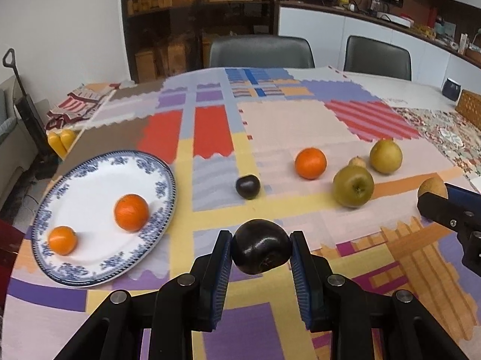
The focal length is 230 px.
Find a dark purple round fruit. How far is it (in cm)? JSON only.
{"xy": [260, 246], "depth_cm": 10.2}
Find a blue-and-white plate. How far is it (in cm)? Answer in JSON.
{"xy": [81, 202], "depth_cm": 23.7}
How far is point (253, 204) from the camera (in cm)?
25.8
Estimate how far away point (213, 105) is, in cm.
45.1
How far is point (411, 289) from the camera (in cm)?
17.7
